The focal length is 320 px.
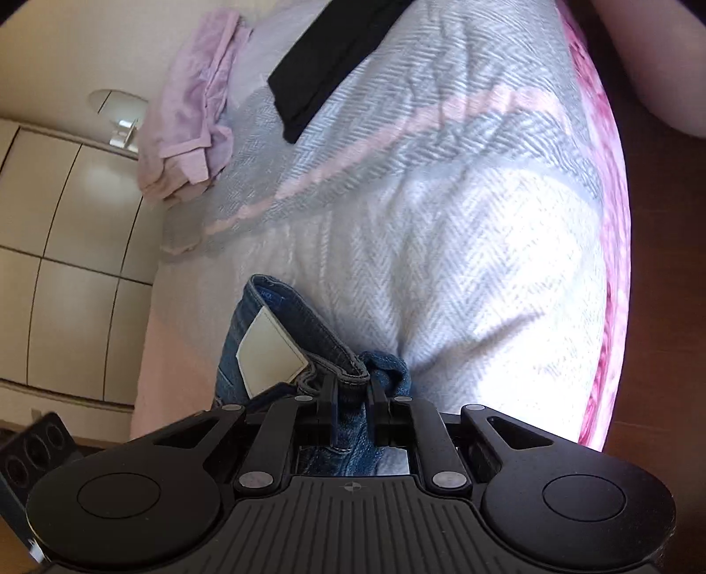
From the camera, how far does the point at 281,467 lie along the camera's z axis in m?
0.063

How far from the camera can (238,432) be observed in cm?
8.1

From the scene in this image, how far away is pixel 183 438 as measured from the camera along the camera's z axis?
7.3cm

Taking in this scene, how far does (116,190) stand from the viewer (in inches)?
69.06

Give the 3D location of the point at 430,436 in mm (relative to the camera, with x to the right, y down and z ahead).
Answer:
(22, 32, 75)

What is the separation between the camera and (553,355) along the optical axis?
6.00 inches

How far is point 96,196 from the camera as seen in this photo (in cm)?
168.1

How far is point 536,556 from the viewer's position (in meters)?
0.034

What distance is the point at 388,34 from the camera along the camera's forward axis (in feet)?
0.765

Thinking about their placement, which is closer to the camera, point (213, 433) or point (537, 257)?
point (213, 433)

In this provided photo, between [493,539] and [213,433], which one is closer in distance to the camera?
[493,539]

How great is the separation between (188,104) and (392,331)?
2.276ft

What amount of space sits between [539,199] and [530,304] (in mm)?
58

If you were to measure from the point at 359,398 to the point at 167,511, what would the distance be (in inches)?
3.50

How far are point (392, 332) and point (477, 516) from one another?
16.4 centimetres

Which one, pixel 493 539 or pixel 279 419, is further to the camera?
pixel 279 419

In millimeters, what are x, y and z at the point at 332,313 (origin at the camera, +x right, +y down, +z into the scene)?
(-7, 4, 260)
